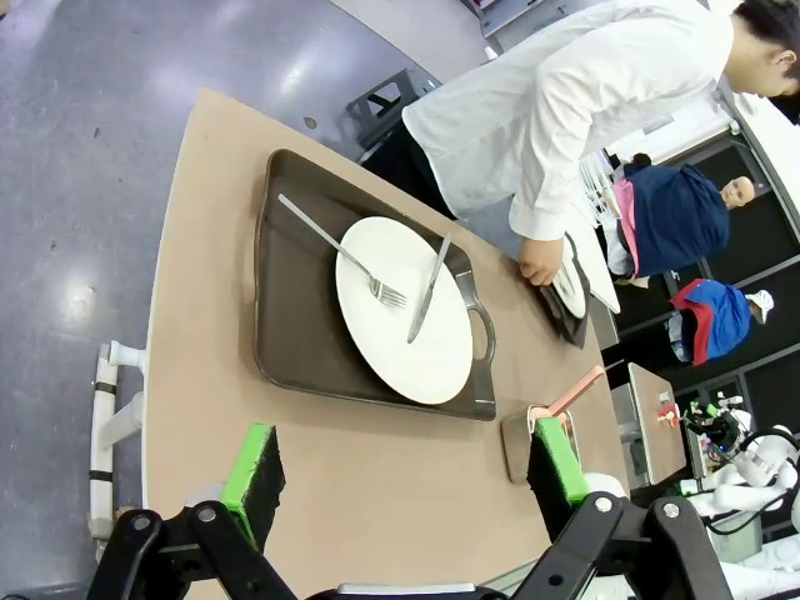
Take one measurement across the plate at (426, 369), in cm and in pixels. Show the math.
Actual span ≈ 25.2 cm
Edge pixels: (357, 223), (451, 398)
Apparent span = √((451 − 357)² + (398 − 223)²) = 199 px
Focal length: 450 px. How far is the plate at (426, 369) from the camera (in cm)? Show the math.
Depth = focal length × actual span ÷ apparent span = 450 × 25.2 ÷ 199 = 57.0 cm
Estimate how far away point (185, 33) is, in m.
1.552
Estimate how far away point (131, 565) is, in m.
0.072
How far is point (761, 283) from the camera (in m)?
3.224
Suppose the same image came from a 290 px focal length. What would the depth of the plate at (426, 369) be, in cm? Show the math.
Depth = focal length × actual span ÷ apparent span = 290 × 25.2 ÷ 199 = 36.7 cm
